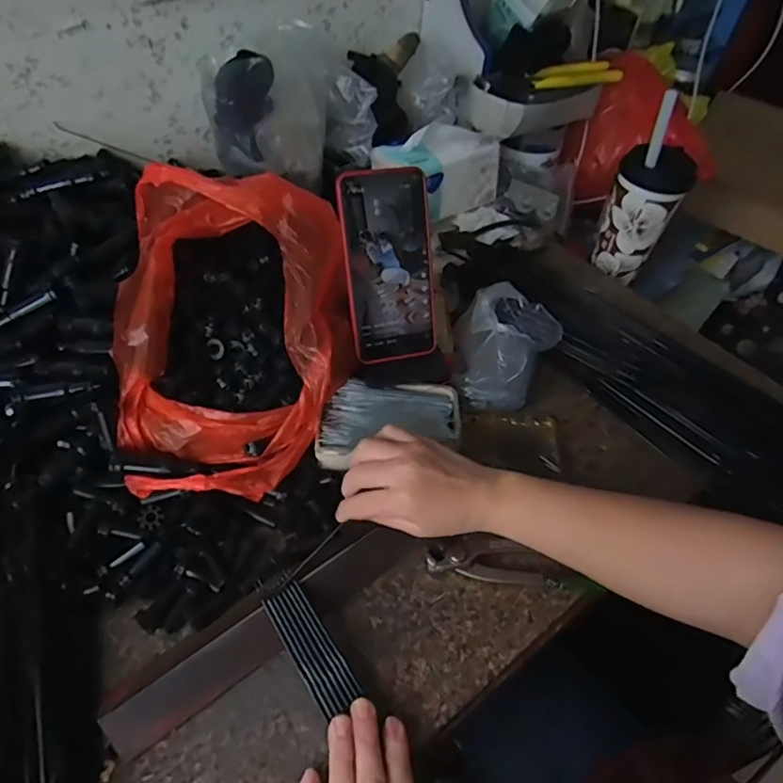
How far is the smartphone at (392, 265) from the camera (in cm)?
48.9
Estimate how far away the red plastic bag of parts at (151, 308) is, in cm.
47.5
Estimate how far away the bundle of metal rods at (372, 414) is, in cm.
50.4
